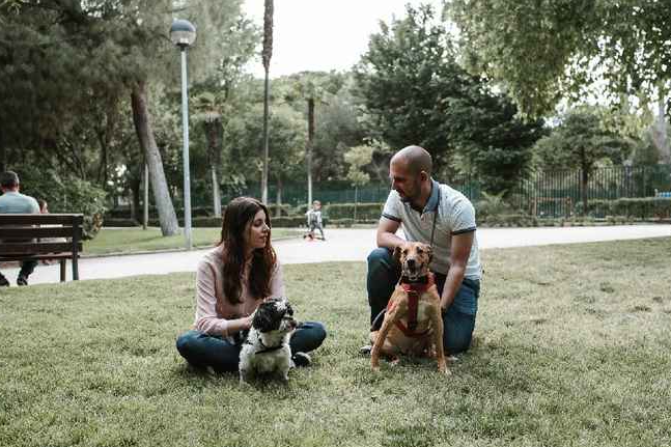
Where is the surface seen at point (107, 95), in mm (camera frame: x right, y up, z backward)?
(-7348, 4112, -19136)

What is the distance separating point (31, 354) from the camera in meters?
4.58

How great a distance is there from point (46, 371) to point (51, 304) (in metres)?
2.90

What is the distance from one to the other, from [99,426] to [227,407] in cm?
67

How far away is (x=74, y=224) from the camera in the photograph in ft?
29.2

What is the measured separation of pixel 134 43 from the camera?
1720cm

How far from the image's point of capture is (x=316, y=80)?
37.8 m

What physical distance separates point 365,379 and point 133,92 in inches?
681

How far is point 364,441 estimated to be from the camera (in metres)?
2.92

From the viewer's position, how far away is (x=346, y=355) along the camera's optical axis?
14.8 ft

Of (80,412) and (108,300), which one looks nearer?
(80,412)

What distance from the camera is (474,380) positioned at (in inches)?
152

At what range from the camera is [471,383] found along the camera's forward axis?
3.79 m

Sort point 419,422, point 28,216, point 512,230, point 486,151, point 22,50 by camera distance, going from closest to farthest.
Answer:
point 419,422
point 28,216
point 22,50
point 512,230
point 486,151

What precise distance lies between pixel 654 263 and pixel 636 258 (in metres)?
0.66

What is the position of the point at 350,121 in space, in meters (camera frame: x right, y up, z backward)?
(1.33, 9.29, -53.93)

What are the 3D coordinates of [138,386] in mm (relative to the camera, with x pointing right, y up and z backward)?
(-1250, -1033, -3797)

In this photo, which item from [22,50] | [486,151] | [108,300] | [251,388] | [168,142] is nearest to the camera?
[251,388]

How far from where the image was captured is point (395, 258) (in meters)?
4.31

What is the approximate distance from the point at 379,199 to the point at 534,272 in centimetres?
2578

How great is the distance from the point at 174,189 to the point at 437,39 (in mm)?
25657

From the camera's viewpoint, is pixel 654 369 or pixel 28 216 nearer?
pixel 654 369

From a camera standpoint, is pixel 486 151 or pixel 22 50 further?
pixel 486 151
